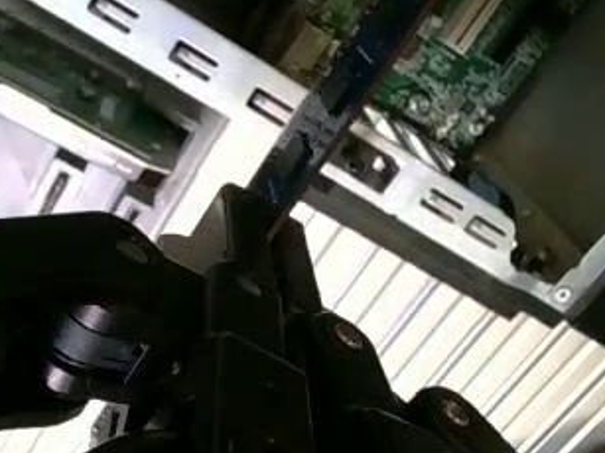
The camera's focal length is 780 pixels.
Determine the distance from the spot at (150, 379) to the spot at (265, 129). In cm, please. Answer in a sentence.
The actual distance between the spot at (150, 379) and the spot at (265, 129) is close to 10.1cm.

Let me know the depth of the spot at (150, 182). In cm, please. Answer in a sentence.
The distance between the lens and the spot at (150, 182) is 31.1cm.

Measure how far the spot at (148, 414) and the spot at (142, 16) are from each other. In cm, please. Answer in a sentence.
As the crow flies, the spot at (148, 414) to the spot at (142, 16) is 10.9cm.

